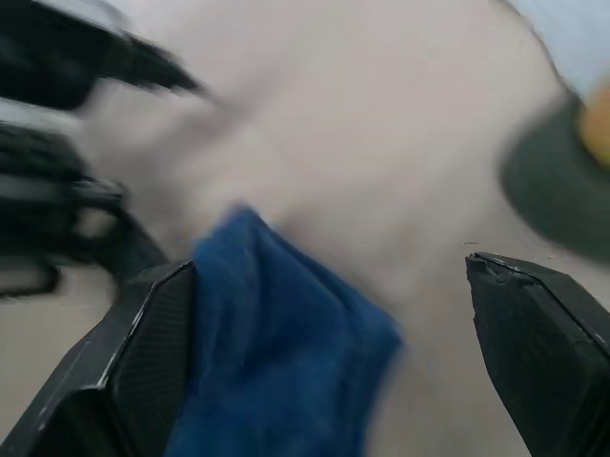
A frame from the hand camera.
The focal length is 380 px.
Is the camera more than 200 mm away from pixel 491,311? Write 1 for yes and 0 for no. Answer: 0
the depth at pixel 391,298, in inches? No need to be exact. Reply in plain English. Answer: The z-distance from the camera to pixel 391,298 is 5 in.
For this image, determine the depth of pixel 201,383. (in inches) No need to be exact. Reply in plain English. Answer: Pixel 201,383 lies at roughly 4 in from the camera.
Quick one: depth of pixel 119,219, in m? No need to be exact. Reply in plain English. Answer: Pixel 119,219 appears at a camera distance of 0.15 m.
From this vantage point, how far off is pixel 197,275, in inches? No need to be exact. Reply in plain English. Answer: Along the camera's viewing axis, pixel 197,275 is 4 in out.
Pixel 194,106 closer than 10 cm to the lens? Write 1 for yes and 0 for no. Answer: 0
